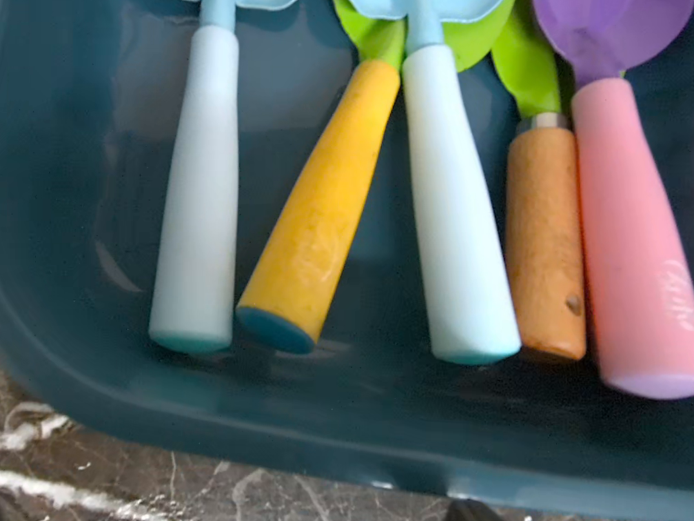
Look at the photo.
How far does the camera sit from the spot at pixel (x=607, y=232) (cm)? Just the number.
18.1
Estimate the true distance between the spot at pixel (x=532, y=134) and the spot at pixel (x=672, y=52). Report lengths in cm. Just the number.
6.2
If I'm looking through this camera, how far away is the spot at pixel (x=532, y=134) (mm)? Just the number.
199
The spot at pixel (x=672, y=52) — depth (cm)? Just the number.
21.5
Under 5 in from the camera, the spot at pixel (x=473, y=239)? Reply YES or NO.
NO
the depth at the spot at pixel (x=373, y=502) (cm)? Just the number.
17.5
